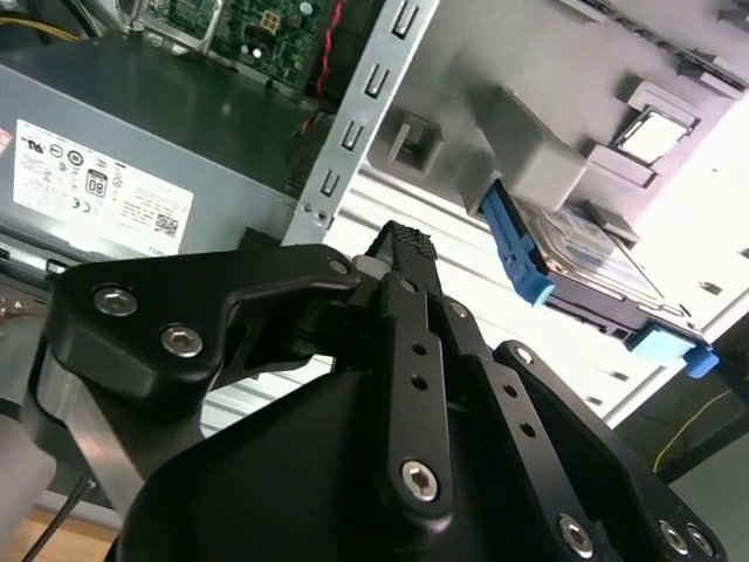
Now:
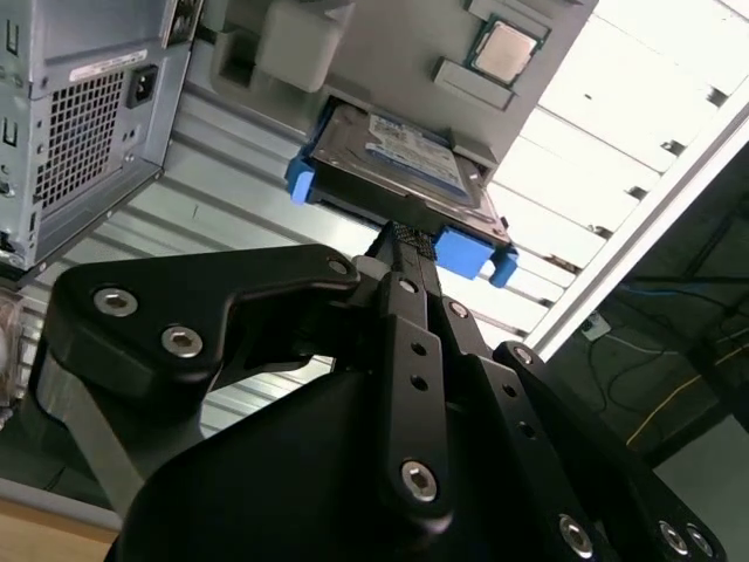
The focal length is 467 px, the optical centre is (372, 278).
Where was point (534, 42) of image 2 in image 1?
[683, 130]
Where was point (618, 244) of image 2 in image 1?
[726, 299]
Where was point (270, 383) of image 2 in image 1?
hidden
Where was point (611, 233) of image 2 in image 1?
[719, 289]
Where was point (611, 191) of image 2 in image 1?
[726, 253]
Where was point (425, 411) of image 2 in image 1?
on the gripper
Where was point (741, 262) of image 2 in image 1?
out of view
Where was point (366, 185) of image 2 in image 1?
[590, 291]
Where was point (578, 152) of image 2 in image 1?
[701, 220]
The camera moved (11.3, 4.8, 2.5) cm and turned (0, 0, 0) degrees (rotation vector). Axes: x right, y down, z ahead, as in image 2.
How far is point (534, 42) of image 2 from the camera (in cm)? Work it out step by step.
Match in image 1: (683, 130)
Lens distortion: small
With the camera's turn undone = (683, 130) rotated by (0, 0, 0) degrees = (683, 130)
Parallax in x = 683 - 534 = 149 px
Pixels from centre = 683 - 372 = 311 px
Depth = (focal length * move right - pixels from centre * move ahead) / parallax = (467 * 11.3 - 311 * 2.5) / 149 = (5277.1 - 777.5) / 149 = 4499.6 / 149 = 30.2 cm
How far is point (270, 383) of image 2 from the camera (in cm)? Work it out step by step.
Match in image 1: hidden, so can't triangulate
Depth by eye: about 49.6 cm
